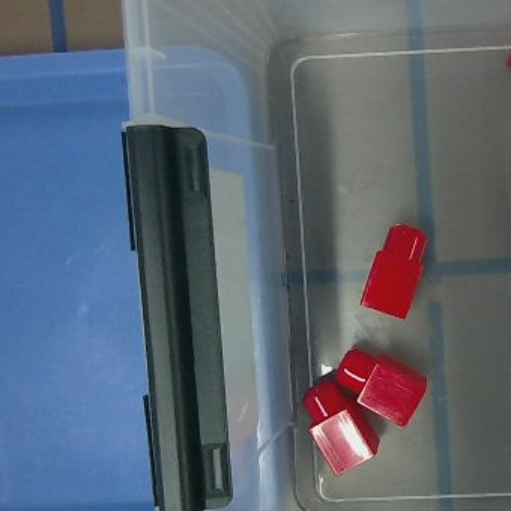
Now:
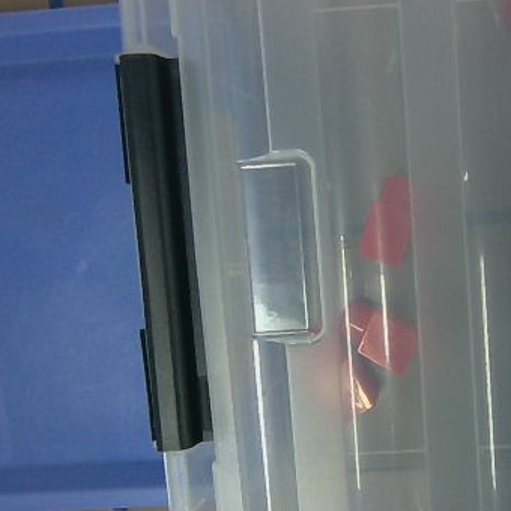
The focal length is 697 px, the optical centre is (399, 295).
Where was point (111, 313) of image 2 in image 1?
[112, 355]
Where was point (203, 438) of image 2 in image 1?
[206, 506]
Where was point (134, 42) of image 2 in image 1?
[141, 113]
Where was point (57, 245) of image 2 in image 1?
[59, 287]
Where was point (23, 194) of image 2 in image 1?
[24, 235]
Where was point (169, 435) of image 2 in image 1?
[171, 505]
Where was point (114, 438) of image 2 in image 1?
[114, 480]
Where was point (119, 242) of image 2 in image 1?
[121, 285]
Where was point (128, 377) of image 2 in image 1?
[128, 420]
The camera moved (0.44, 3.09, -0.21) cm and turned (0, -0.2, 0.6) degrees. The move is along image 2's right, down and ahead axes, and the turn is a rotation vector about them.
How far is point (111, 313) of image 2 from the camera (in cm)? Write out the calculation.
Same point in image 1: (112, 355)
Lens distortion: small
Without the rotation = (112, 355) rotated by (0, 0.2, -0.6) degrees = (115, 358)
Disparity in y = 358 - 313 = 45 px
Pixels from centre = 358 - 295 = 63 px
Depth = (focal length * move down - pixels from centre * move ahead) / disparity = (697 * 3.09 - 63 * (-0.21)) / 45 = (2153.73 - (-13.23)) / 45 = 2166.96 / 45 = 48.2 cm
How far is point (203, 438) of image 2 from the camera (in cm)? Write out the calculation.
Same point in image 1: (206, 506)
Lens distortion: small
Without the rotation = (206, 506) rotated by (0, 0.2, -0.6) degrees = (211, 508)
Disparity in y = 508 - 438 = 70 px
Pixels from centre = 508 - 295 = 213 px
Depth = (focal length * move down - pixels from centre * move ahead) / disparity = (697 * 3.09 - 213 * (-0.21)) / 70 = (2153.73 - (-44.73)) / 70 = 2198.46 / 70 = 31.4 cm
